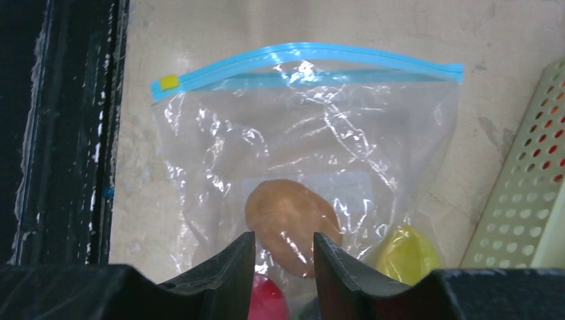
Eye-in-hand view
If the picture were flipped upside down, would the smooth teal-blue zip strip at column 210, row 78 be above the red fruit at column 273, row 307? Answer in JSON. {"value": "no"}
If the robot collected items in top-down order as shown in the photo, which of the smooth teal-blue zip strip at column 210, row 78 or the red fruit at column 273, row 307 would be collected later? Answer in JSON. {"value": "the red fruit"}
